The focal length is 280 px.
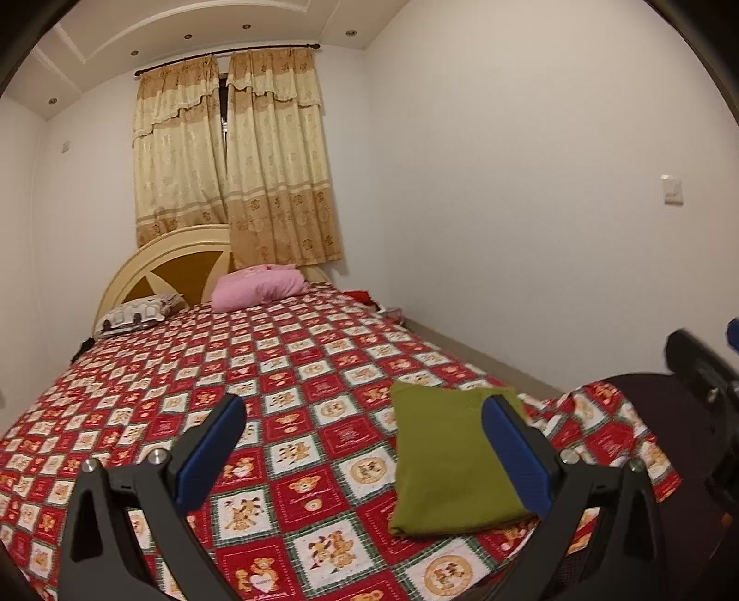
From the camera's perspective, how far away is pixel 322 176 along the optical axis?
1872mm

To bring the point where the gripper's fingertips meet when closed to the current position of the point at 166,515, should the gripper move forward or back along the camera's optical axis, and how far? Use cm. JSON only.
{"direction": "back", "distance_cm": 8.7}

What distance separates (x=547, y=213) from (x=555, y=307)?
1.373 feet

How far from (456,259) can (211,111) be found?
2.026m

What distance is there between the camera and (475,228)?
1408 millimetres

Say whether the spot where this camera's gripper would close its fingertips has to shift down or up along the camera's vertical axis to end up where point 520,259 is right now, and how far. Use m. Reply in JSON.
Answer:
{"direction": "up", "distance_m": 0.312}

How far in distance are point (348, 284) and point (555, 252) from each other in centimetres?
152.2

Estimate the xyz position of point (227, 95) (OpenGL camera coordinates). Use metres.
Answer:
(-0.999, 1.653, -1.461)

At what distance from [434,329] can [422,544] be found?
183.8 centimetres

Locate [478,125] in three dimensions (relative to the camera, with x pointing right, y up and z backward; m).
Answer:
(0.601, 0.983, -1.126)

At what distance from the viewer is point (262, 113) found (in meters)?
1.587

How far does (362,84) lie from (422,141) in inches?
38.93

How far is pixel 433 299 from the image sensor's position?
6.308 ft

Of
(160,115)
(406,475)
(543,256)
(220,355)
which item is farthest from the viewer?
(160,115)

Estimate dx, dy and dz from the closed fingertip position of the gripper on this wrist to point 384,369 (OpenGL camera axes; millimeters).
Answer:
(53, -86, -522)

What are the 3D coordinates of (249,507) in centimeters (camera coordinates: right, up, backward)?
(-14.9, -25.2, -29.4)

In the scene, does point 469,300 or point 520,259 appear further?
point 469,300

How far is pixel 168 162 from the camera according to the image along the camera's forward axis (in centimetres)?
144.7

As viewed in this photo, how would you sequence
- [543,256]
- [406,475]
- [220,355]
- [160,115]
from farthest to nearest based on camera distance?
[160,115] → [543,256] → [220,355] → [406,475]

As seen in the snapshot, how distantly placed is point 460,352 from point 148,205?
2396 millimetres

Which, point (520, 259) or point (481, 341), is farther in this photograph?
point (481, 341)

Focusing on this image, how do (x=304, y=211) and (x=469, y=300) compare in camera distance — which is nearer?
(x=469, y=300)

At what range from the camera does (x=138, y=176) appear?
1370mm

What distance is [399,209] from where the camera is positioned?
6.623ft

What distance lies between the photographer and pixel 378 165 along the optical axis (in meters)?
2.071

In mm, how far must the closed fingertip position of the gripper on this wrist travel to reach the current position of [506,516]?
231

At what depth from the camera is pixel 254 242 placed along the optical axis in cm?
177.6
